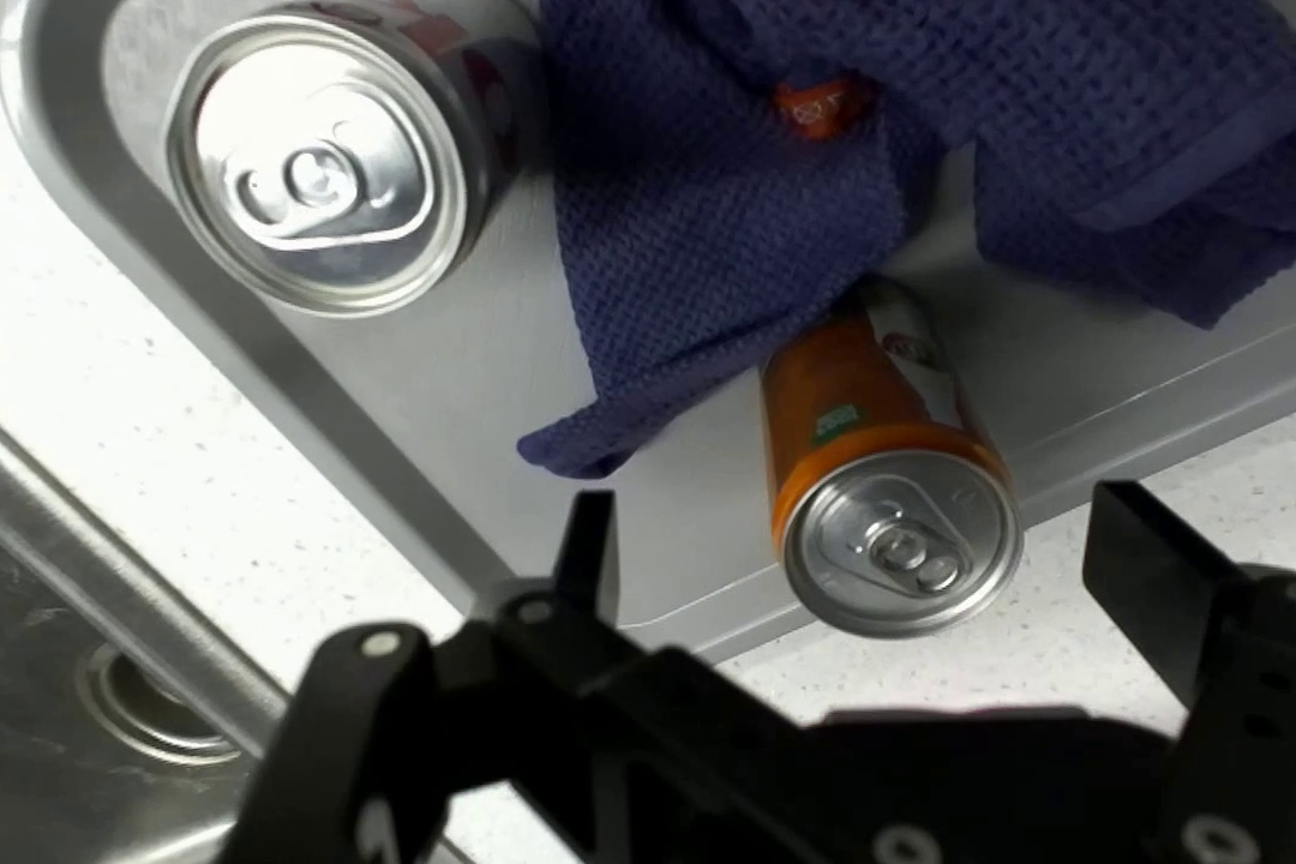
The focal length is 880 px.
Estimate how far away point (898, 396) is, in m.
0.203
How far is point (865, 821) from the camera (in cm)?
7.1
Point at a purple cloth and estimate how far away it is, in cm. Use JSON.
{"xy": [1152, 112], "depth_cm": 15.5}
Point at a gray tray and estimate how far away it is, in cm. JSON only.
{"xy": [1109, 391], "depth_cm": 29.3}
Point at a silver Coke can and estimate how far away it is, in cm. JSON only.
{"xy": [358, 115], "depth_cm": 15.4}
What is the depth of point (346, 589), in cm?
35.0
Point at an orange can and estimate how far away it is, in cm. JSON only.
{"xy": [897, 526], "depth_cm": 19.5}
